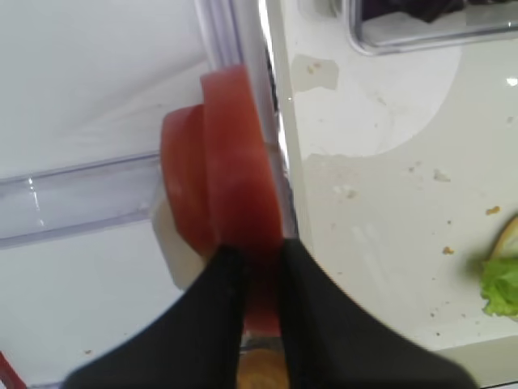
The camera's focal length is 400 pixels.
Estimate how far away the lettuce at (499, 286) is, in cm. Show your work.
Real size ~ 3.0 cm
Edge pixels: (499, 258), (499, 315)
Apparent size = 315 - 258 = 57 px
Depth = focal length * real size / apparent size = 400 * 3.0 / 57 = 21.1 cm
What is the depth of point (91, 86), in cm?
16.8
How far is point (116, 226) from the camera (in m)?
0.200
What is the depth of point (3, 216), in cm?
19.3
